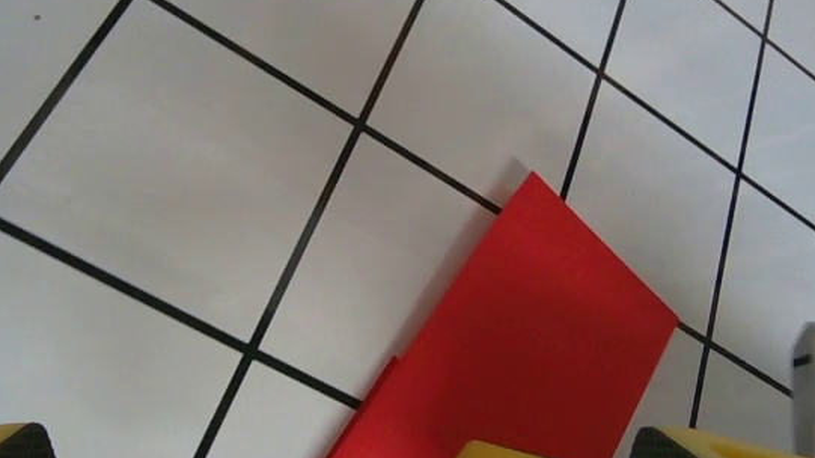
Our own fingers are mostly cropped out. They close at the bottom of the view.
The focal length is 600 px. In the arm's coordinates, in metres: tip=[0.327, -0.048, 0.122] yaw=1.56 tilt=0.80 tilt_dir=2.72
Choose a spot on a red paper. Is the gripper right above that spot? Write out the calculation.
Red paper: at (531, 338)
Going straight down, the gripper lands at: (206, 420)
Offset right in the image ~ 0.132 m
Offset up in the image ~ 0.031 m
Image right, in the arm's axes = (cos(yaw), sin(yaw)) = (cos(1.56), sin(1.56)) = (0.011, 1.000)
Image up, in the arm's axes = (-sin(yaw), cos(yaw)) = (-1.000, 0.011)
Move = offset right * image right + offset up * image up = 0.132 * (0.011, 1.000) + 0.031 * (-1.000, 0.011) = (-0.030, 0.132) m
Goal = tip + move = (0.327, -0.048) + (-0.030, 0.132) = (0.297, 0.084) m
Length of the move = sqrt((-0.030)**2 + 0.132**2) = 0.135 m
Lined up (within 0.02 m)? 0.135 >= 0.02, so no
